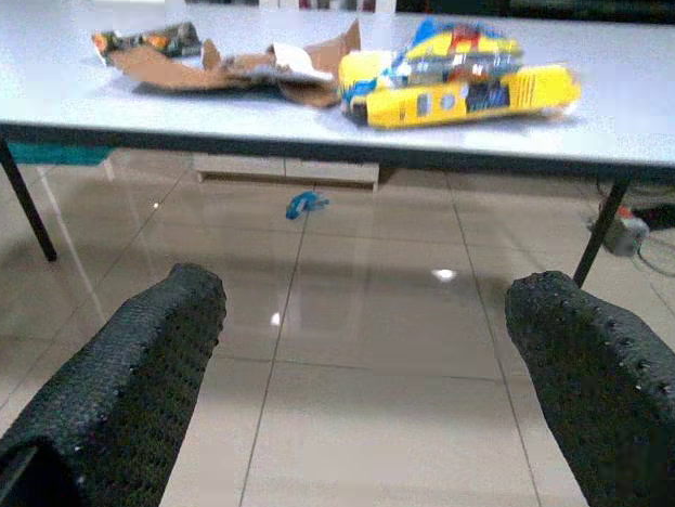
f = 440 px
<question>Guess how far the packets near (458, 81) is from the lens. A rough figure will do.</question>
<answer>15 inches</answer>
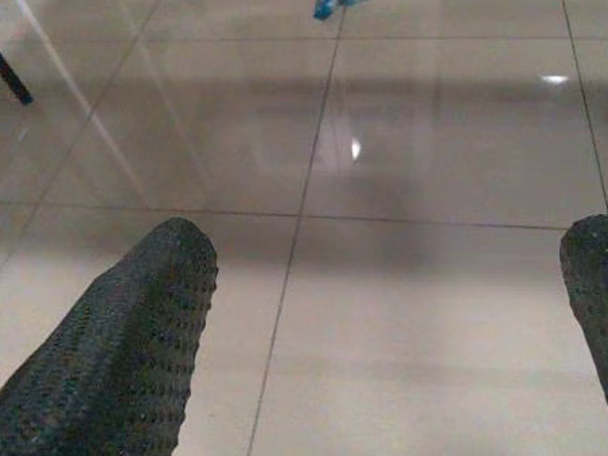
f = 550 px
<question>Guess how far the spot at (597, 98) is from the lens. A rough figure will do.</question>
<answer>41 inches</answer>
